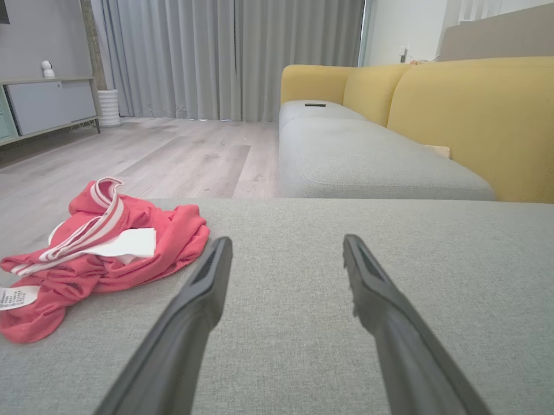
[request] Find the distance between the point at x=392, y=99 and the camera.
A: 1.7 m B: 2.8 m
[reply] A
[request] how much farther is the point at x=82, y=165 compared to the point at x=383, y=173
A: 2.3 m B: 9.8 m C: 4.8 m D: 1.1 m
[reply] D
[request] What's the depth to the point at x=122, y=138?
A: 5.3 m B: 2.7 m
[reply] B
[request] Tell me the distance from the viewpoint to the point at x=199, y=116.
A: 18.2 m B: 6.5 m C: 10.9 m D: 3.9 m
[reply] D
[request] Estimate the camera's range to the point at x=160, y=26.
A: 1.6 m B: 3.4 m C: 7.5 m D: 0.7 m
[reply] B
